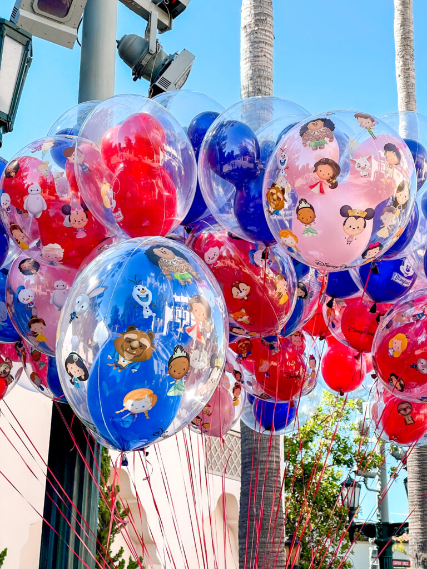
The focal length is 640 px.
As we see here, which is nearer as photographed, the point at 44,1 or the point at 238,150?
the point at 238,150

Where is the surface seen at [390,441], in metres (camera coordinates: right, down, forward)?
(1.18, 1.05, 4.30)

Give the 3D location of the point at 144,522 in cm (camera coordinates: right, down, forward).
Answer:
(-117, 405, 1094)

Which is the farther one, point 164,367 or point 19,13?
point 19,13

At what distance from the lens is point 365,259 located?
9.21 feet

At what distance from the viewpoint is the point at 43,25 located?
13.7ft

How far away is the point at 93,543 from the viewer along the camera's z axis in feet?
12.9

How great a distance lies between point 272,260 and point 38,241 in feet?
3.89

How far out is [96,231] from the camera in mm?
3193

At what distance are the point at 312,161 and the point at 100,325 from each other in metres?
1.12

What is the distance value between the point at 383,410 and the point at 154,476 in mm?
8501

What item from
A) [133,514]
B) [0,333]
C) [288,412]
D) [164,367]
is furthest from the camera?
[133,514]

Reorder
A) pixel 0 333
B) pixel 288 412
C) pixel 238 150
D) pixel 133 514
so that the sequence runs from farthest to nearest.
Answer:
pixel 133 514 → pixel 288 412 → pixel 0 333 → pixel 238 150

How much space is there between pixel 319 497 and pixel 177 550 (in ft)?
12.5

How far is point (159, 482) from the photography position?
11.9m

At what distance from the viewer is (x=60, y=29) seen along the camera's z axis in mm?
4180

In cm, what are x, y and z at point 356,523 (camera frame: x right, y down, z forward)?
(267, 445, 1198)

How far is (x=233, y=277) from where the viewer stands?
3.30m

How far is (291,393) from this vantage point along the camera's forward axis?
4035mm

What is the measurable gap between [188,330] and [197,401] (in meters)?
0.29

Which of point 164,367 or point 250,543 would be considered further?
point 250,543

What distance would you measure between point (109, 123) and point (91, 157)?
191 millimetres

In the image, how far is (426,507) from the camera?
6094mm
